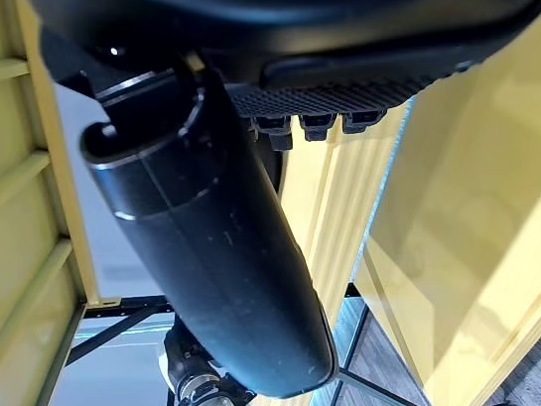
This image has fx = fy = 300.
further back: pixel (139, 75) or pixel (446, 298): Pixel (446, 298).
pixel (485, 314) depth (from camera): 17.5 inches.
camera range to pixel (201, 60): 2.0 inches.
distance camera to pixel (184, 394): 13.7 inches.
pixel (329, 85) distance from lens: 2.5 inches.
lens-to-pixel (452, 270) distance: 20.1 inches.
